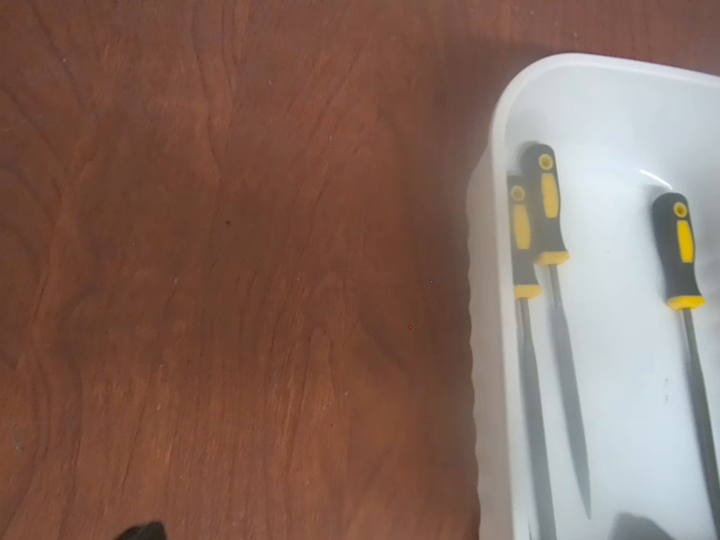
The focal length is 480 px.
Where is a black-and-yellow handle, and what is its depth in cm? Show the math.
Pixel: (671, 220)
Edge pixels: (666, 192), (687, 309)
Size in pixels = √((687 − 666)² + (309 − 192)²) = 119 px
Actual size ≈ 6.3 cm
Distance = focal length × actual size / size in pixels = 480 × 6.3 / 119 = 25.4 cm
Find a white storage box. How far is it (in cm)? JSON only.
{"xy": [642, 127], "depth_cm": 27.6}
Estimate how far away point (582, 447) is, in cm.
23.8
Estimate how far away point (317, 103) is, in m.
0.26
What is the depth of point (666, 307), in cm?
26.6
